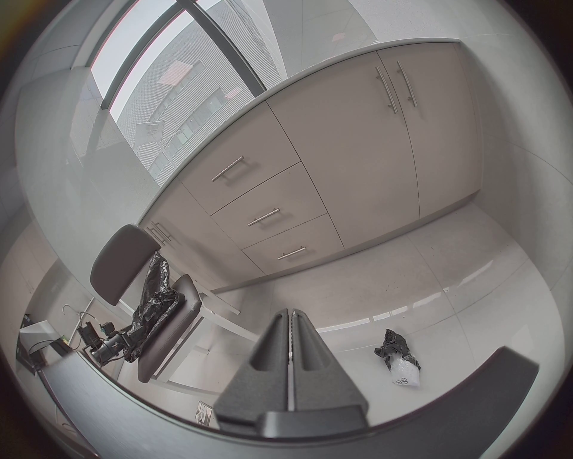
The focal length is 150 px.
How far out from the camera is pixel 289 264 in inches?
30.86

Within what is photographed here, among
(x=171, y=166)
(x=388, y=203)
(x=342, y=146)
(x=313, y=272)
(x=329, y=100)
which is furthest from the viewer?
(x=171, y=166)

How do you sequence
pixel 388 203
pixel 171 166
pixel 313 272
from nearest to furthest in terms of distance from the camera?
pixel 388 203, pixel 313 272, pixel 171 166

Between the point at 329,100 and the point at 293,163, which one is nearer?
the point at 329,100

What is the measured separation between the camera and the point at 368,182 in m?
0.49

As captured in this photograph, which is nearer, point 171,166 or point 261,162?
point 261,162

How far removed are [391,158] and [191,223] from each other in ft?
2.86

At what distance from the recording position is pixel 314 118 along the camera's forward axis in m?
0.39

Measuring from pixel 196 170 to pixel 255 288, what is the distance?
798 millimetres

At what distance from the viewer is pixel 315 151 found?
17.85 inches

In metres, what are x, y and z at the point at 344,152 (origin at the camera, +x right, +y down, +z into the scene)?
(0.184, -0.247, 0.443)

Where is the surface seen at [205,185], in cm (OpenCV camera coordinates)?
(-31.6, -17.5, 54.6)

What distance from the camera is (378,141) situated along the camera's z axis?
0.41 metres

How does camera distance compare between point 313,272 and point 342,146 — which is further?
point 313,272

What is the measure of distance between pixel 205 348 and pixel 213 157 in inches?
42.67

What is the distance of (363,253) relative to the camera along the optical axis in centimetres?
75.0

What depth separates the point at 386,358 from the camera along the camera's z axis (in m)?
0.35

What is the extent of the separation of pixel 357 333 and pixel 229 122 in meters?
0.86

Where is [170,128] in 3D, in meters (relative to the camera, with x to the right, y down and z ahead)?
(-0.838, -0.733, 0.820)

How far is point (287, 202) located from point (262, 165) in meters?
0.16

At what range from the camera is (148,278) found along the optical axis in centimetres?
50.0

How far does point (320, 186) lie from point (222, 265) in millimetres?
688

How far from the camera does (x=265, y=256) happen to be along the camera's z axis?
76.2 centimetres
